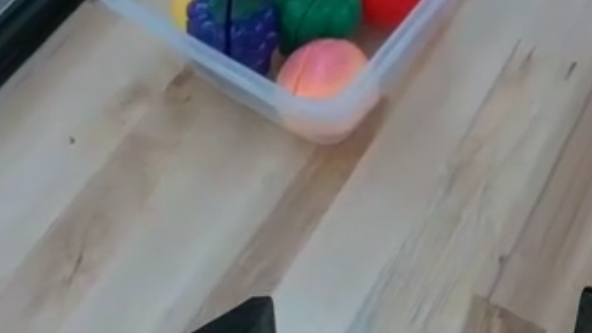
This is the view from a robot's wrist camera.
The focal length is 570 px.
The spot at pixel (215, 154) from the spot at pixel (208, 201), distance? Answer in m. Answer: 0.030 m.
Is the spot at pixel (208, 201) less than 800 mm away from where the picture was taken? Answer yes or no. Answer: Yes.
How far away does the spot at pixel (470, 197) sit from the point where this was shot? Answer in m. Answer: 0.304 m.
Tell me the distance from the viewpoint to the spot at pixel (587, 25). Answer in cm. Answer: 34.8 cm.
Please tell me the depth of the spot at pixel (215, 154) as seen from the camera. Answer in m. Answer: 0.341 m.
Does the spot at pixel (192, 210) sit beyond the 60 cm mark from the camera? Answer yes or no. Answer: No.
